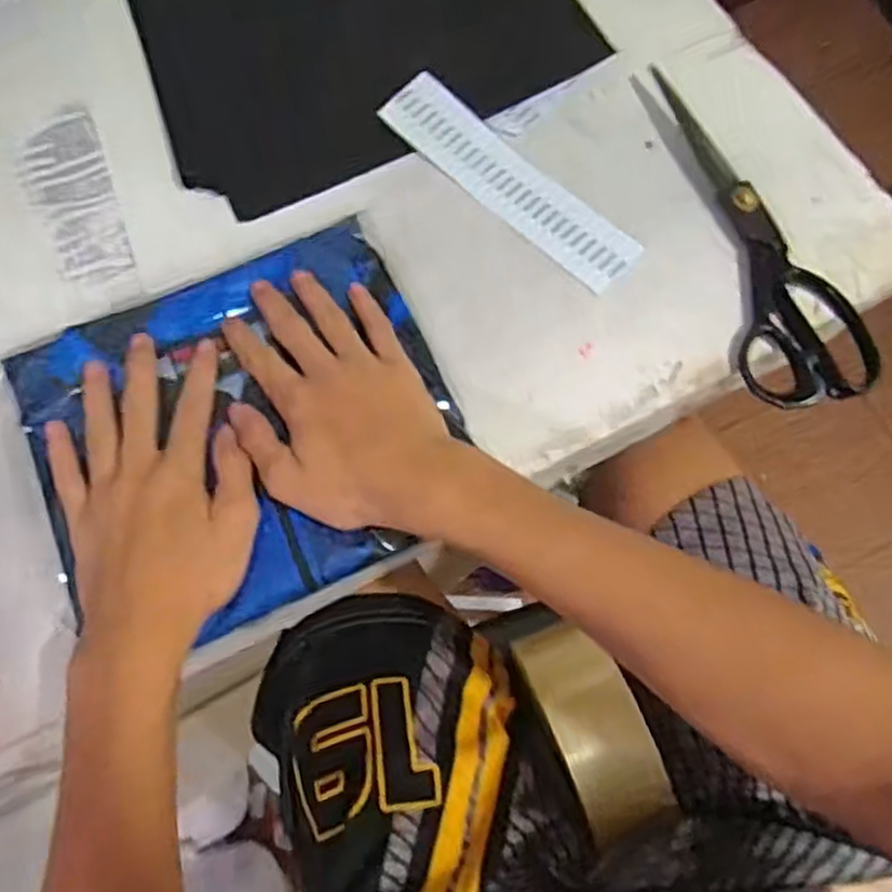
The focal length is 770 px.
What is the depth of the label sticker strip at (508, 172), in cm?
50.1
